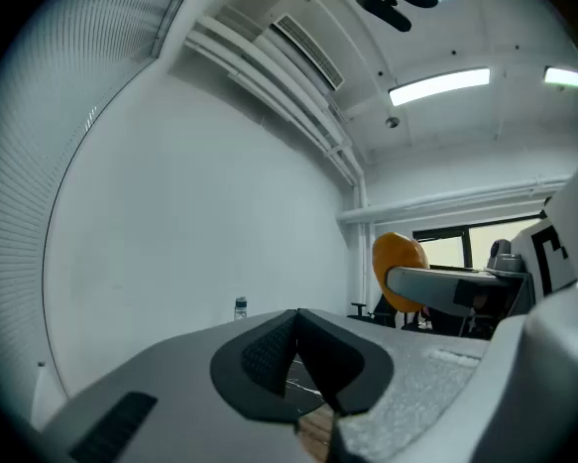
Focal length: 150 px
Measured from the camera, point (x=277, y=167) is 1.59 metres away.
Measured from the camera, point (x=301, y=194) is 1.85 metres away.
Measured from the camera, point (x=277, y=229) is 1.49 metres away.
